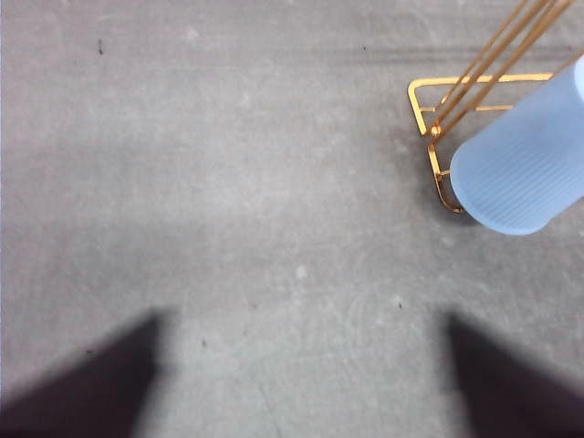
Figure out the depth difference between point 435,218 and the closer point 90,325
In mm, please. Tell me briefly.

About 67 millimeters further away.

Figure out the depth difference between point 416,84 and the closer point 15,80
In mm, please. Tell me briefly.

About 59 millimeters further away.

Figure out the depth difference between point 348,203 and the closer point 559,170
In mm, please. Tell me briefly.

About 100 millimeters further away.

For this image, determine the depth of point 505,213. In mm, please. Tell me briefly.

I'd say 285 millimeters.

